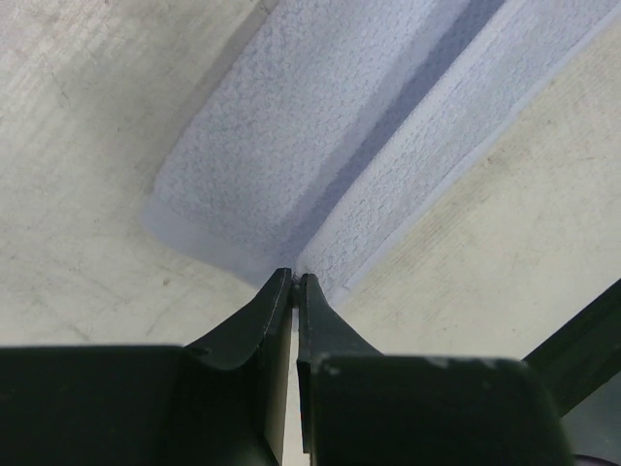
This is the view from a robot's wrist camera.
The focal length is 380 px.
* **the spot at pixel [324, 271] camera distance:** 19.4 centimeters
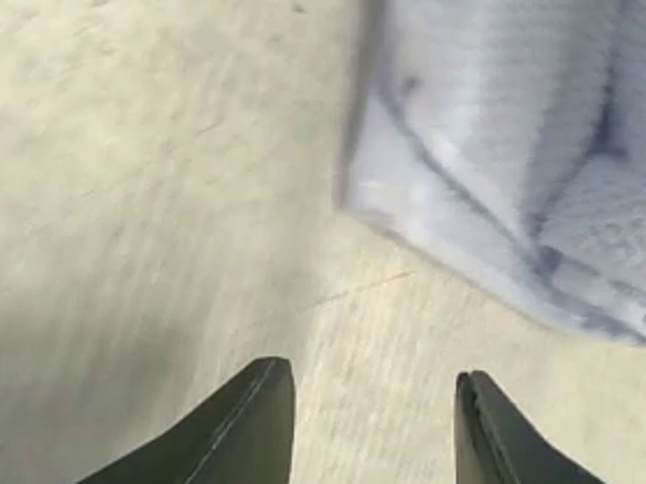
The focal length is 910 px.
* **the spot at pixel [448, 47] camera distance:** 21.9 centimeters
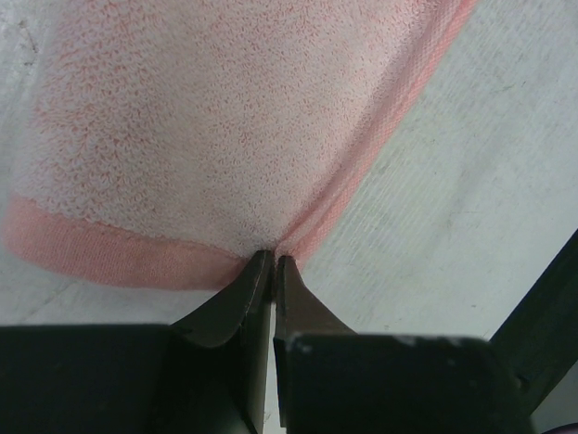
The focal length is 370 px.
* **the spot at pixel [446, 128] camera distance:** 16.5 centimeters
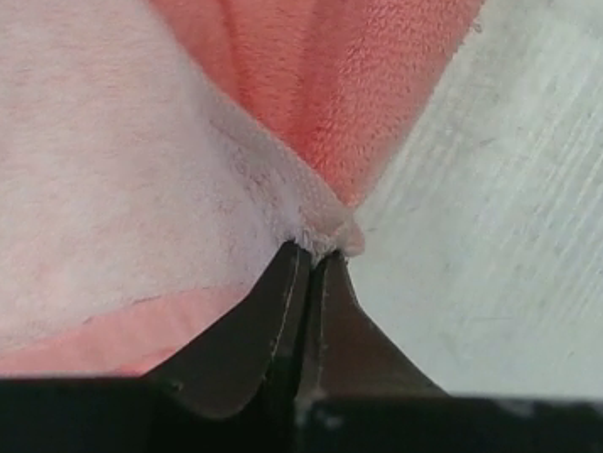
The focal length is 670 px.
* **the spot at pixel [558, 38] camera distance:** 18.4 centimeters
